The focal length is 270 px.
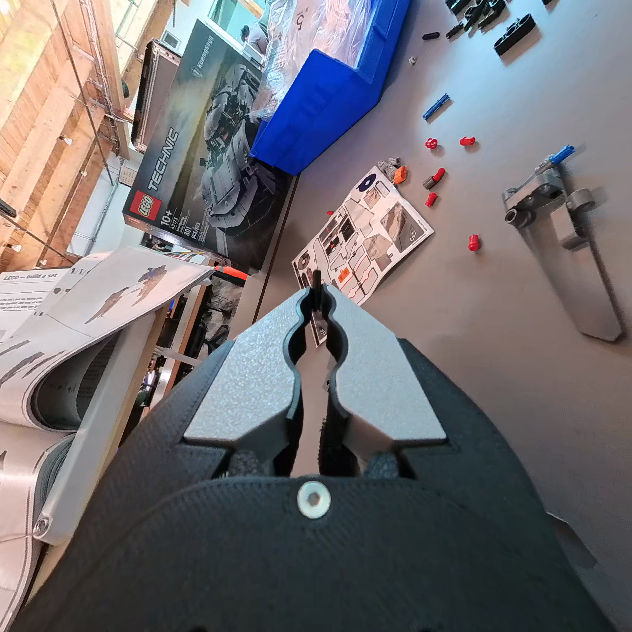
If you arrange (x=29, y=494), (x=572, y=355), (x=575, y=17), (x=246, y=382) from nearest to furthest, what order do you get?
(x=246, y=382) < (x=572, y=355) < (x=575, y=17) < (x=29, y=494)

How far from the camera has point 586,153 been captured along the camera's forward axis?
13.6 cm

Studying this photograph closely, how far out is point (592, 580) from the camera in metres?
0.094

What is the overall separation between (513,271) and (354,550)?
160 mm

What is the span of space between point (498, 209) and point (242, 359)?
17.9 centimetres

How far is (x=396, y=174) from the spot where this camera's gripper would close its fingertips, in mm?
178

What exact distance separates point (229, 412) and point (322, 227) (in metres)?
0.348

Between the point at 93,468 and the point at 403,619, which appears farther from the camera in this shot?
the point at 93,468

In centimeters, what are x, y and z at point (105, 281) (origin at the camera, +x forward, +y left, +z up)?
(35.2, 27.9, 4.6)

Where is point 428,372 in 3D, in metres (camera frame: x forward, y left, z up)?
(0.082, -0.034, -0.017)

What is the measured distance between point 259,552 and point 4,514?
0.324 m

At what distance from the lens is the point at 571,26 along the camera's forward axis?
163 mm

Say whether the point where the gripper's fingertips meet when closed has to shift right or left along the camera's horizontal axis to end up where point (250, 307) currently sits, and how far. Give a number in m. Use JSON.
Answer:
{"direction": "left", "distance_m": 0.140}

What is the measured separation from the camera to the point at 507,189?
154mm

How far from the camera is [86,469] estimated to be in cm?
23.3

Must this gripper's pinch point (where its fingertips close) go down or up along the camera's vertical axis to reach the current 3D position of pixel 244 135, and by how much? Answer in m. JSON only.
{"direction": "up", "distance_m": 0.350}

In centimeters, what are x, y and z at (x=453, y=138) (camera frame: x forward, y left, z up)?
(21.8, -11.3, 14.6)

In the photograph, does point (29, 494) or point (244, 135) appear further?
point (244, 135)

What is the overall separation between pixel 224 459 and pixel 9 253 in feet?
23.612

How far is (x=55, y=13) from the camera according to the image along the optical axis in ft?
10.467

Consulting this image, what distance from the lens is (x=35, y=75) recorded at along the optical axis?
387.0 cm

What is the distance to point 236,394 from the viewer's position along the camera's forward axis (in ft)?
0.244

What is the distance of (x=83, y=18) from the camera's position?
4.036 meters

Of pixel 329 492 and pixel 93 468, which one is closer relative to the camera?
pixel 329 492

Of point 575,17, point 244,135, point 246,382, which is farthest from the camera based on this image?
point 244,135

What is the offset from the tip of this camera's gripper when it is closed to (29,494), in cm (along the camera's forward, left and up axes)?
(6.1, 23.0, -15.9)

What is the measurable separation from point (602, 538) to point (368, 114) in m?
0.453
